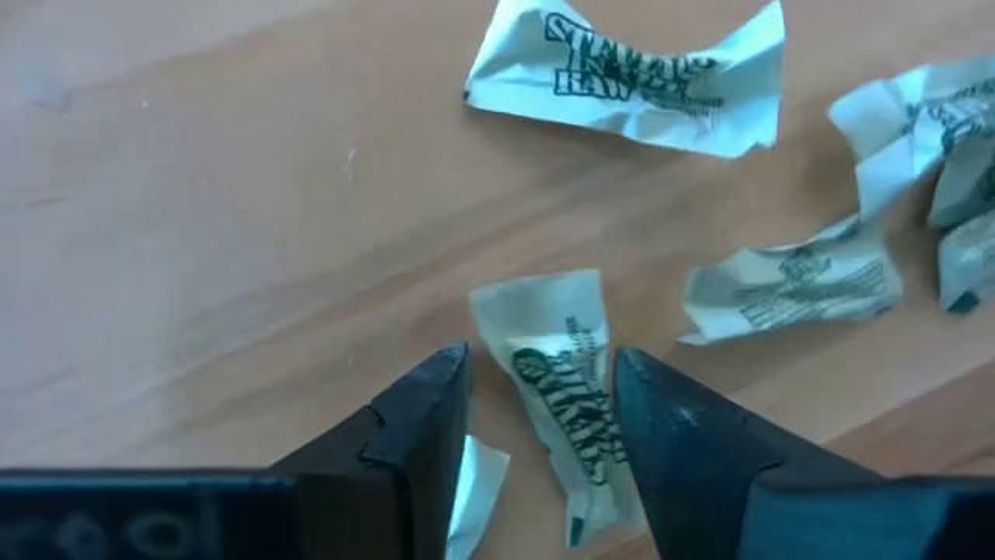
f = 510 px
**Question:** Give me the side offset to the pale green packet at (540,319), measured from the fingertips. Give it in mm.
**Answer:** left 2

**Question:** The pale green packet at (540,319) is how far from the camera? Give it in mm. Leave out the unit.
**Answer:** 104

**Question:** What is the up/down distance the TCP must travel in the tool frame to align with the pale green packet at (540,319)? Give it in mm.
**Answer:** up 13

